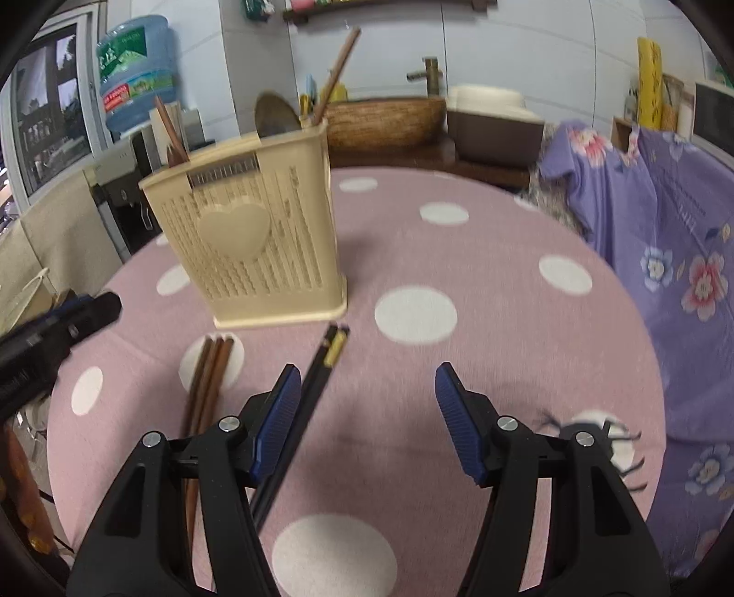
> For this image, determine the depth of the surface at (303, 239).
~0.190 m
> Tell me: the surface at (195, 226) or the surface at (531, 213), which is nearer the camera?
the surface at (195, 226)
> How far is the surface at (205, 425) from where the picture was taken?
~0.166 m
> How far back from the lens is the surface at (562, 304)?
~0.227 m
